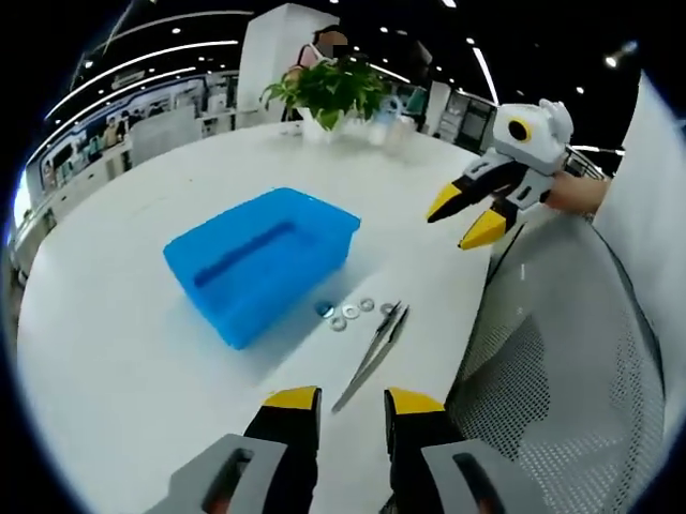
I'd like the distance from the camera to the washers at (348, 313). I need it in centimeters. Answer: 21.0 centimeters
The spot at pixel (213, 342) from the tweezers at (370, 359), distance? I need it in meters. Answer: 0.137 meters
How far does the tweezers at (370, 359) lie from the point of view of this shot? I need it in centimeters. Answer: 18.1 centimeters
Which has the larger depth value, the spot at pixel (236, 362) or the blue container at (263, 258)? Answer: The blue container at (263, 258)
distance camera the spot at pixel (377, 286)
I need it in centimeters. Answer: 24.1 centimeters
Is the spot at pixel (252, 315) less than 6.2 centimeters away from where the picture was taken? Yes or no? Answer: No
